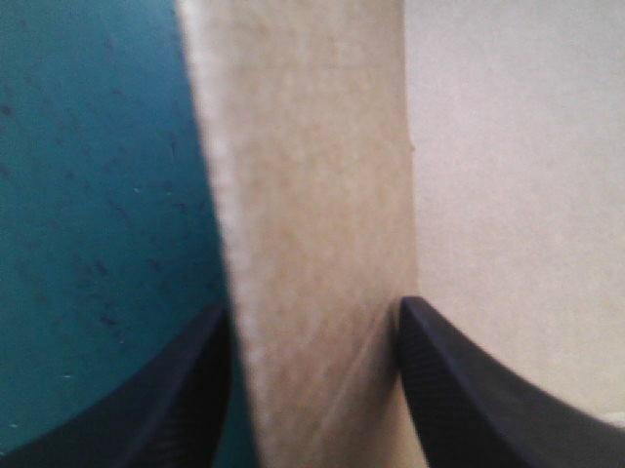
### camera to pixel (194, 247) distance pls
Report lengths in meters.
about 0.163 m

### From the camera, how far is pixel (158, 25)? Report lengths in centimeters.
about 14.5 cm

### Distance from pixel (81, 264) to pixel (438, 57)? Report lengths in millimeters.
about 132 mm

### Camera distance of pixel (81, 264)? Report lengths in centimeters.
about 16.3 cm

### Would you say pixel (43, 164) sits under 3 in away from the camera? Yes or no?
no

